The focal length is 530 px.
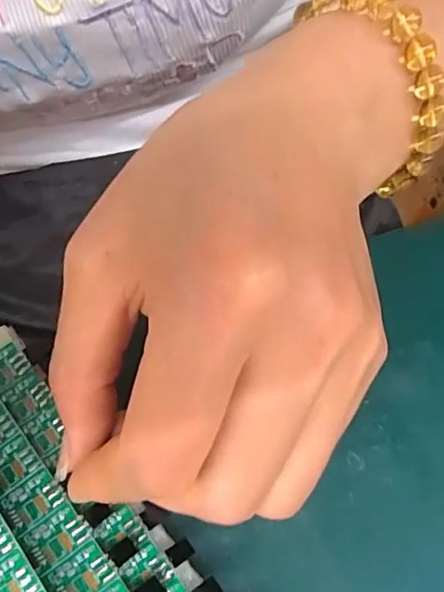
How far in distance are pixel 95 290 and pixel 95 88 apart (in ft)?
0.444

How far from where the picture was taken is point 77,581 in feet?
0.407

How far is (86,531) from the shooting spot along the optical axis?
129 mm

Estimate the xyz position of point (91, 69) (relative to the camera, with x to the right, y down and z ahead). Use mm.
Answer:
(-51, -83, 223)

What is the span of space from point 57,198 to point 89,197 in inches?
0.71

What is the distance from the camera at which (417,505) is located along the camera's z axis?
0.153 m

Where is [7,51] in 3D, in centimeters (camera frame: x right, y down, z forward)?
(-8.1, -8.7, 21.3)

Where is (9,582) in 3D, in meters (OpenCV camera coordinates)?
(-0.053, 0.071, 0.117)

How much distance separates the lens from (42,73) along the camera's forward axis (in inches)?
8.80

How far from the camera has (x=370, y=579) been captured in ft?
0.467

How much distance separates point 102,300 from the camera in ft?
0.410

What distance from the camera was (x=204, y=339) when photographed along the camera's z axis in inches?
3.76

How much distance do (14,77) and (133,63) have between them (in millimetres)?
47

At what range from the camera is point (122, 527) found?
134 millimetres

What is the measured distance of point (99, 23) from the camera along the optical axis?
206mm
